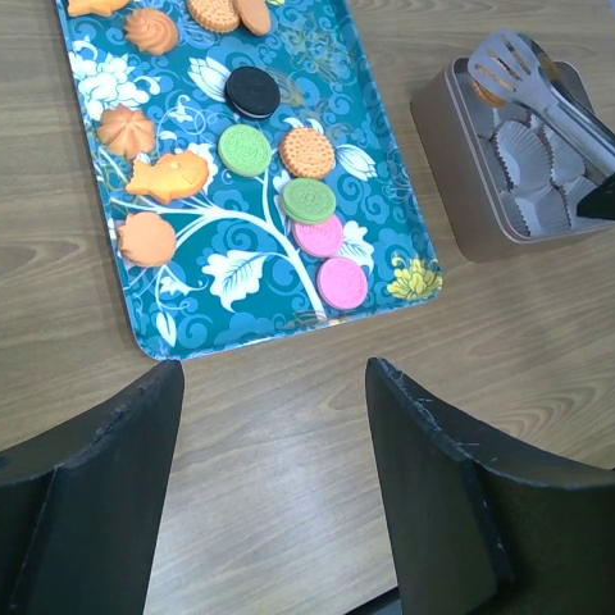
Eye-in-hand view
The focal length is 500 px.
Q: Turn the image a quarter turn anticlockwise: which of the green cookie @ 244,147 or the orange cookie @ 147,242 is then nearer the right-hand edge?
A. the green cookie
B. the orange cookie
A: B
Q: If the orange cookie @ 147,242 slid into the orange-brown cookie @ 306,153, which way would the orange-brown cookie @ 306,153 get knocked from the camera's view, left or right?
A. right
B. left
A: A
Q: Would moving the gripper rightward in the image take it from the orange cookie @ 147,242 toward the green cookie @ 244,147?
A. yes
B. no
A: A
